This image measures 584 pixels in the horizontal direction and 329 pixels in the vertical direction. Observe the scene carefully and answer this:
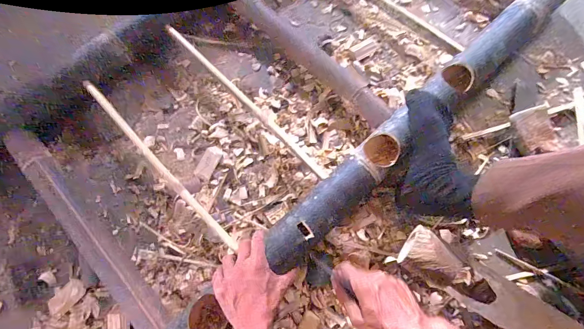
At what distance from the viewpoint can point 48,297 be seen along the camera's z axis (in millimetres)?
523

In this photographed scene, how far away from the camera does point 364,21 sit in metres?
0.706

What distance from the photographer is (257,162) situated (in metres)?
0.597

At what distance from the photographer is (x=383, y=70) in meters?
0.660

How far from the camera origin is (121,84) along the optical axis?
63.5cm

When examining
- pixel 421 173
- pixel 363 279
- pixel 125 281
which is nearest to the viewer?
pixel 363 279

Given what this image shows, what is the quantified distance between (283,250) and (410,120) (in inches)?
11.96

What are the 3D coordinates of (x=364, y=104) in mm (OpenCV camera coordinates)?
(137, -114, 588)

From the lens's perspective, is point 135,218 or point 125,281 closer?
point 125,281

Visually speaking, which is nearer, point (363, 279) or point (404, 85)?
point (363, 279)

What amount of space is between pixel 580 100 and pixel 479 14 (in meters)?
0.271

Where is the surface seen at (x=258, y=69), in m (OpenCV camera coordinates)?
(-0.073, -0.205, 0.673)

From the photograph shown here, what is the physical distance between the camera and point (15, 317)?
0.538 meters

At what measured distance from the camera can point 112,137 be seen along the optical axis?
61.5 cm

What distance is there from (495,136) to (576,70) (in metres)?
0.241

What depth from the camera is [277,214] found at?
57.3cm

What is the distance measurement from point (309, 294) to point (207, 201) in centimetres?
24.3

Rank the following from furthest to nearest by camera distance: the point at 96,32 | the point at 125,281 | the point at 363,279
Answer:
the point at 96,32 > the point at 125,281 > the point at 363,279

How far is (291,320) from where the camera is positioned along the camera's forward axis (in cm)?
51.2

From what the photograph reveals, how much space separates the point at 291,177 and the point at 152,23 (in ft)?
1.450

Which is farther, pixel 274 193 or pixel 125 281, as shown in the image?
pixel 274 193

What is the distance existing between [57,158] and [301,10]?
1.921ft

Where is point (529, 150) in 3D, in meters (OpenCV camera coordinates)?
(0.415, -0.025, 0.545)
